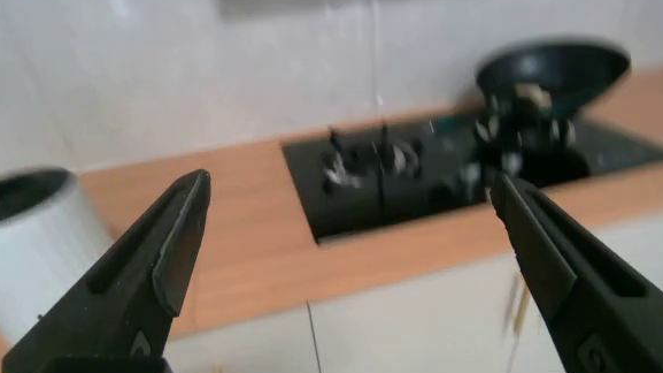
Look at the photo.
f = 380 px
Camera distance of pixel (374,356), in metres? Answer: Roughly 0.657 m from the viewpoint.
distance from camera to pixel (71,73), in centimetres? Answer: The camera is 82.0 cm from pixel (71,73).
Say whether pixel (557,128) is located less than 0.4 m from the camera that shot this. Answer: no
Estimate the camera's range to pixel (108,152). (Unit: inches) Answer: The camera is 36.7 in from pixel (108,152).
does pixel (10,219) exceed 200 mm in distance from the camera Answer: yes
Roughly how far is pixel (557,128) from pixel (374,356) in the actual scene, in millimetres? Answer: Around 574 mm, point to point.
